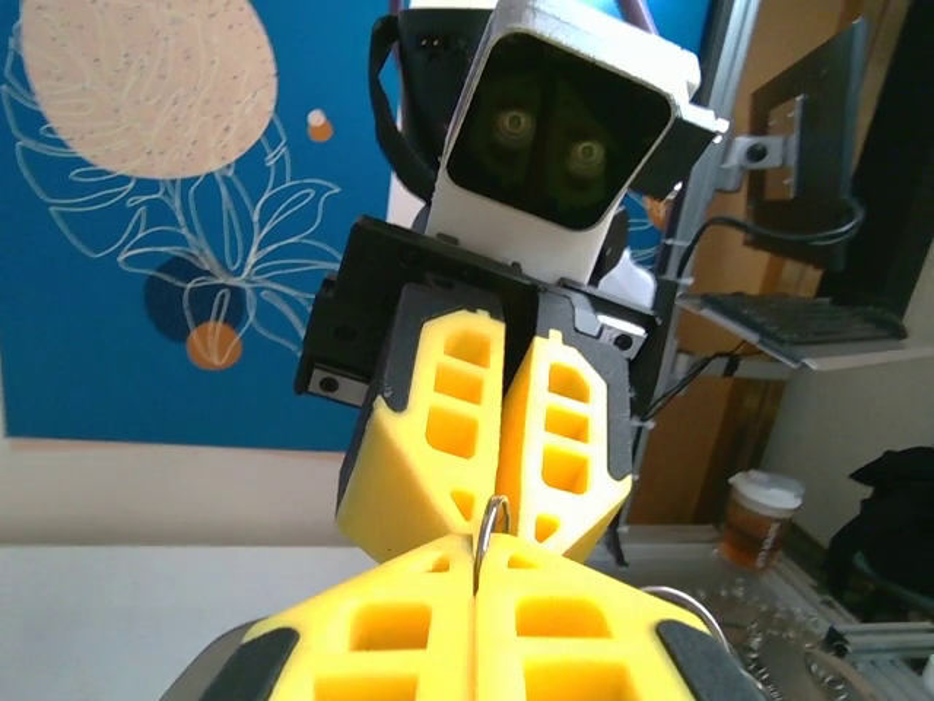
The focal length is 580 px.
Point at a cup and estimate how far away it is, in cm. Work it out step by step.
Location: (763, 504)
Opposite edges: (749, 569), (769, 473)
Size in the image = √((769 − 749)² + (569 − 473)²) = 98 px
Actual size ≈ 14.7 cm
Depth = focal length × actual size ÷ size in the image = 580 × 14.7 ÷ 98 = 87.0 cm
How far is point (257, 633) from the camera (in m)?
0.064
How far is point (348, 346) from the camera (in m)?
0.164
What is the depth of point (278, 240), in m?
0.662
